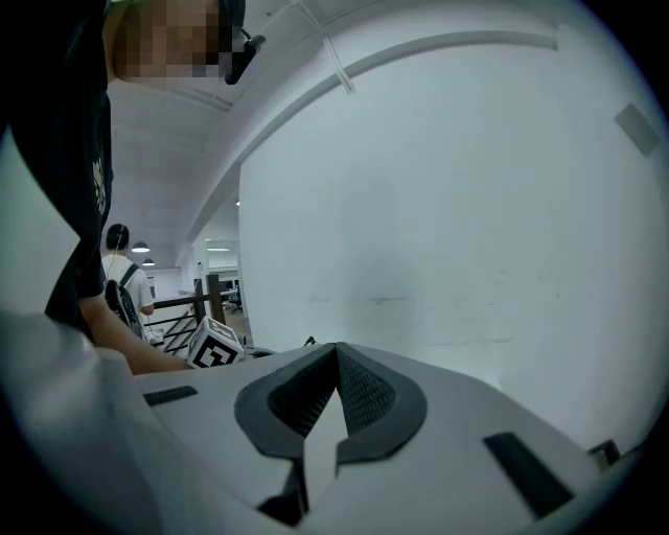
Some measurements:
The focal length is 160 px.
Input: Point (348, 122) further away than point (456, 279)? Answer yes or no.
Output: yes
Input: Could you figure out which of point (328, 296) and point (254, 139) is farther away?
Output: point (254, 139)
Input: Find the difference in distance from the camera, point (274, 203) versus point (387, 183). I need it in cm.
Output: 33.8 cm
Input: What's the depth of point (190, 235) in this frame, in cm?
Output: 256.1 cm
